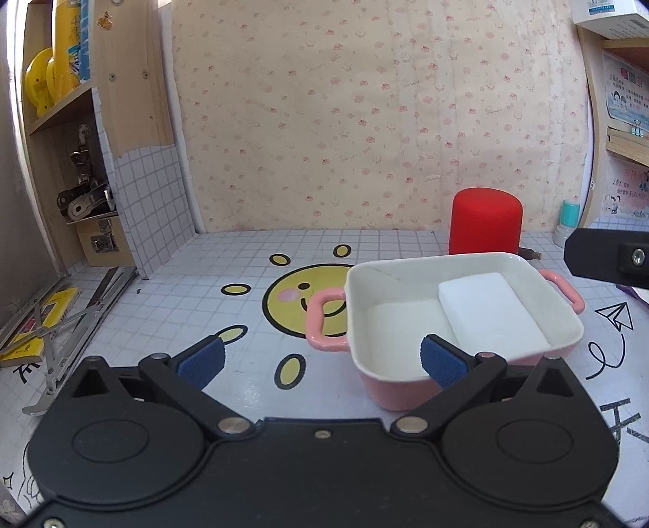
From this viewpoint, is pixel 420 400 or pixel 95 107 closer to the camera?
pixel 420 400

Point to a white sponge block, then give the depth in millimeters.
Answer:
(491, 313), 188 millimeters

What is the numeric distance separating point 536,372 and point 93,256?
530 mm

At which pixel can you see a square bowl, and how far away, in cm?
[406,272], 23.4 cm

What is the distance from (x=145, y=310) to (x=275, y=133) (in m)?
0.260

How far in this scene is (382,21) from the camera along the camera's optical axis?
257 millimetres

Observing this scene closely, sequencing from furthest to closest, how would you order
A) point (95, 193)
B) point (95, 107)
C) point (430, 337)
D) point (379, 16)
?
point (95, 193) → point (379, 16) → point (95, 107) → point (430, 337)

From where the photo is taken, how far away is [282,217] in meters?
0.417

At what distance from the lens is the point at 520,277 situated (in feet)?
0.701

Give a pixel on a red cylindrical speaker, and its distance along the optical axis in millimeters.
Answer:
[485, 223], 246 millimeters

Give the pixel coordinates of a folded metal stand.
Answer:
(61, 325)

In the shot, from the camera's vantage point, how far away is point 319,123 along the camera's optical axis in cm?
34.0

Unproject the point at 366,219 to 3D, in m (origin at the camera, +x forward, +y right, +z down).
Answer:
(0.399, 0.060, -0.063)

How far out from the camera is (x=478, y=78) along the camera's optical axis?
274 mm

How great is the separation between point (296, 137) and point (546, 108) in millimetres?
332

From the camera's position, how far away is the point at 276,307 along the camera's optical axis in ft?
0.882

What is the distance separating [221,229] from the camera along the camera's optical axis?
1.455 ft

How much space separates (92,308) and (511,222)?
1.450 ft

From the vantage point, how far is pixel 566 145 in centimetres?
28.0

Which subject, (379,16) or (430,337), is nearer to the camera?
(430,337)

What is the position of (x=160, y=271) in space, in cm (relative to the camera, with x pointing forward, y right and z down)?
(34.8, -20.7, 0.7)
